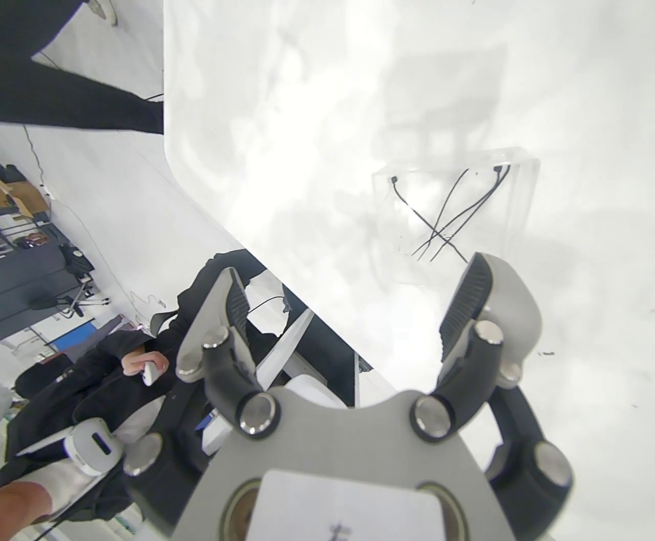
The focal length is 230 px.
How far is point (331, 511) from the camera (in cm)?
4.1
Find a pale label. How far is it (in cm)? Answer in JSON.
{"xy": [353, 507], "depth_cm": 4.2}
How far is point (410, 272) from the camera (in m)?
0.223
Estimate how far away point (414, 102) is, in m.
0.156
